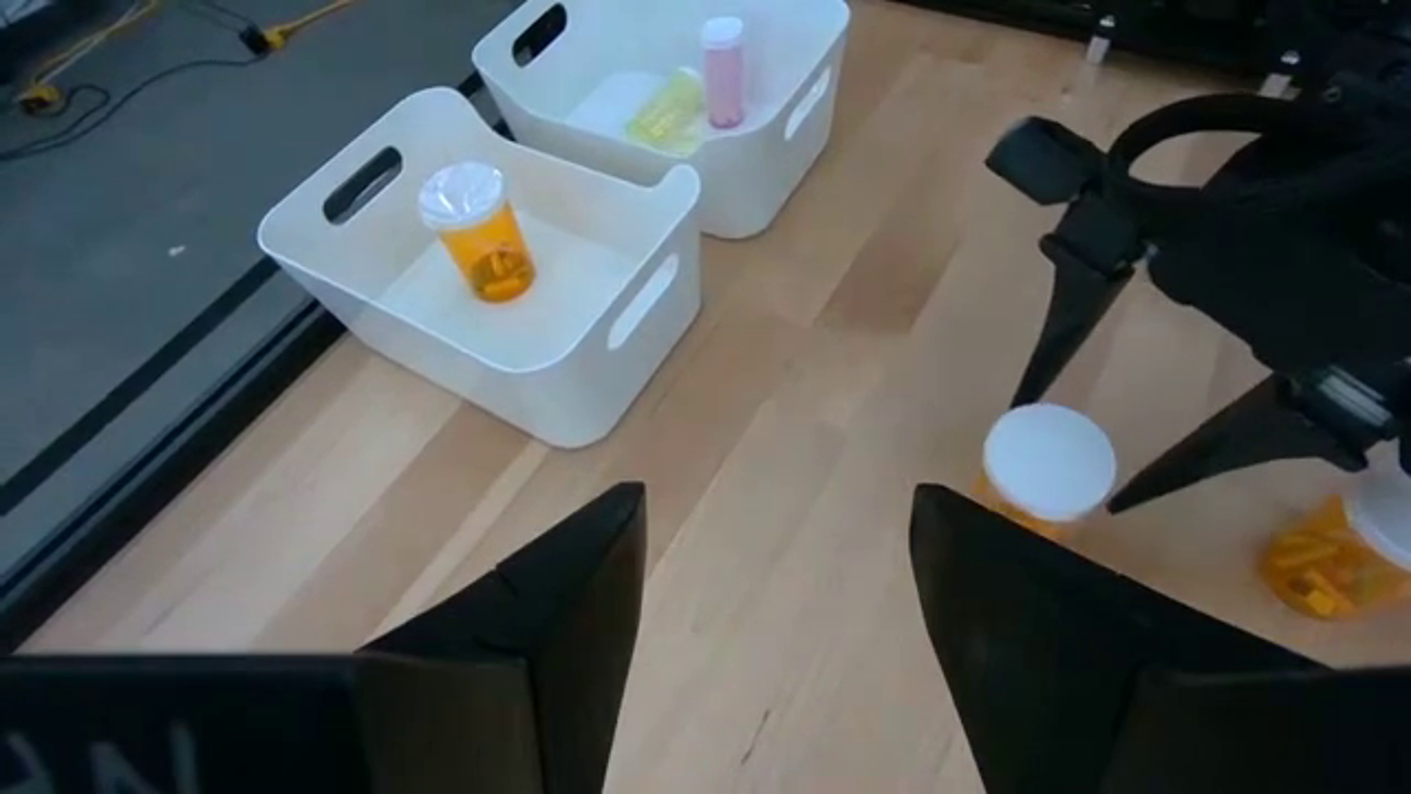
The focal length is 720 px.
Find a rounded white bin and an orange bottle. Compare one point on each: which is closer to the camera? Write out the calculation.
Rounded white bin: at (561, 373), depth: about 30.1 cm
Orange bottle: at (468, 212), depth: about 35.6 cm
Comparison: 30.1 < 35.6
Closer: rounded white bin
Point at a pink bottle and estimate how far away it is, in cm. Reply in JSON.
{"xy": [722, 34], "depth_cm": 43.5}
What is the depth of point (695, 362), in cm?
38.5
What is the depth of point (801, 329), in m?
0.39
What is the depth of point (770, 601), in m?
0.31
